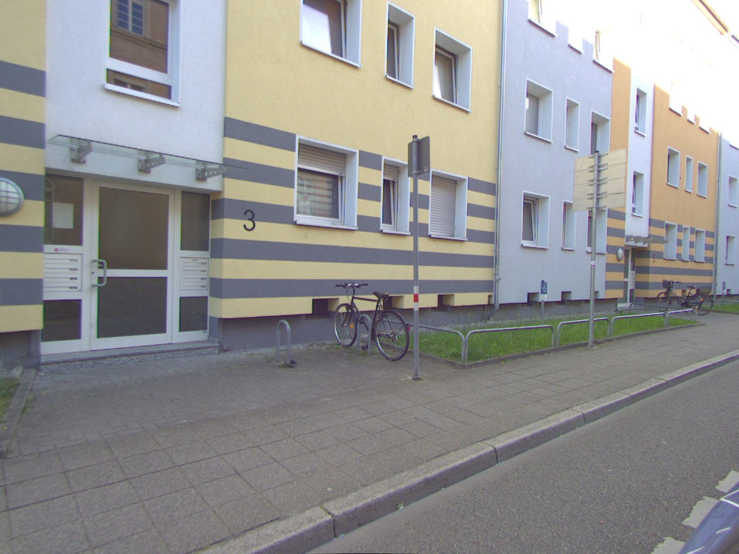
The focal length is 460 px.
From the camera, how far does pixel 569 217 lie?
13.5m

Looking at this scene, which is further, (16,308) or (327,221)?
(327,221)

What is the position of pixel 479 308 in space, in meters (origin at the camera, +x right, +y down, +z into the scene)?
(2.59, 0.70, 10.87)

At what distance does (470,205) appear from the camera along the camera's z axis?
1028 cm

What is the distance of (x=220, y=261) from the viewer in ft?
21.6

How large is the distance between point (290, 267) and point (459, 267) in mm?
4311

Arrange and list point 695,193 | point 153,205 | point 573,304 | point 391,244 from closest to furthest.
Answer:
point 153,205 < point 391,244 < point 573,304 < point 695,193

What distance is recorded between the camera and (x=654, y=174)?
16.6 m

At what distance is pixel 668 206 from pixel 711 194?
16.2 feet

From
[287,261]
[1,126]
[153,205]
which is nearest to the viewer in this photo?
[1,126]

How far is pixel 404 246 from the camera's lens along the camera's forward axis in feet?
29.4

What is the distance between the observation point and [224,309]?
6.53m

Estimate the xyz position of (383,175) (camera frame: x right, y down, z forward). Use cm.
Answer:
(25, -182, 847)

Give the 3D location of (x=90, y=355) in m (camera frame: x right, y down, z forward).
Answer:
(-3.37, 0.92, 5.54)

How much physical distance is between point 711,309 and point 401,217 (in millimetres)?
14725

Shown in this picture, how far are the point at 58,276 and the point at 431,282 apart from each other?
21.0 feet

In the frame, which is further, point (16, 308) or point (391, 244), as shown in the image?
point (391, 244)

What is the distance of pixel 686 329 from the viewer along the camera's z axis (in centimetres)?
1114

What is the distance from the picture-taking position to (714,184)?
67.0ft

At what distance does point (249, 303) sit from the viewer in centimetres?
679

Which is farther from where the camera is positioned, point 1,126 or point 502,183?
point 502,183

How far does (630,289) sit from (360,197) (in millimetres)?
12883

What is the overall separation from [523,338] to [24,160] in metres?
7.68
